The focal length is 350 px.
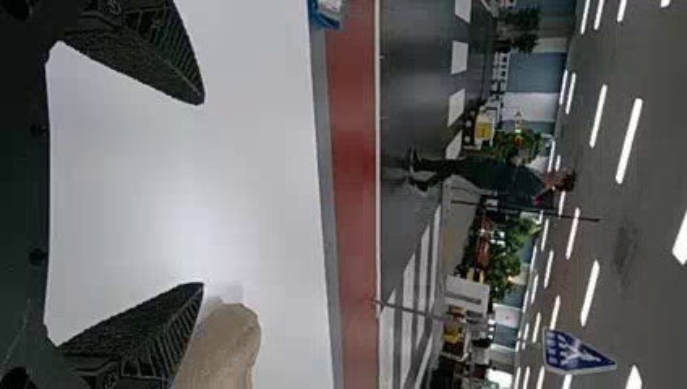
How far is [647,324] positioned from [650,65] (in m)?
3.489

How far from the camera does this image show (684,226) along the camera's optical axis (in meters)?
3.272

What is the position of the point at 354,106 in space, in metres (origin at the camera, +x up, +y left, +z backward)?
(0.646, -0.077, -2.611)

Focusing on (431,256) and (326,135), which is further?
(431,256)

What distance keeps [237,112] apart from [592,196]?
8.189m

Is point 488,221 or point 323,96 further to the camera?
point 488,221

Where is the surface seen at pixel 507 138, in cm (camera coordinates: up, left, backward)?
(139.2, -419.4, -892.7)

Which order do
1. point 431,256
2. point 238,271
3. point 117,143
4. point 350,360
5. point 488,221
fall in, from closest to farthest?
point 117,143 < point 238,271 < point 350,360 < point 431,256 < point 488,221

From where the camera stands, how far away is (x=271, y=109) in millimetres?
432

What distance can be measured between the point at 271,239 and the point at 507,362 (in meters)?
13.909

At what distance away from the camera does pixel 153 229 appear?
310mm

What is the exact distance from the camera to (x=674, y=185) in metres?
3.683

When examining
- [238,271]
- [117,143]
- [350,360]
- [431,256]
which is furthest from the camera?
[431,256]

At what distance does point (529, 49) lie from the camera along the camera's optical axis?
494.65 inches

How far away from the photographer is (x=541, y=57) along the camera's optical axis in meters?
12.888

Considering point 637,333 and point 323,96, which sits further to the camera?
point 637,333

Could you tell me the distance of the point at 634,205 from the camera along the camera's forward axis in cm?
471.9

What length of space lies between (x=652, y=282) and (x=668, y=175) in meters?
1.204

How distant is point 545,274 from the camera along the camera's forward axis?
34.919 feet

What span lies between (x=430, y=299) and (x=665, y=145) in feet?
14.250

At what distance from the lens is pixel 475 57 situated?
896.1cm

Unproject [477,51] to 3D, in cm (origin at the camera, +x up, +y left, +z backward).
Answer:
(367.9, -345.5, -903.8)

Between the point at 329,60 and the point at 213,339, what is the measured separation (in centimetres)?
209.2
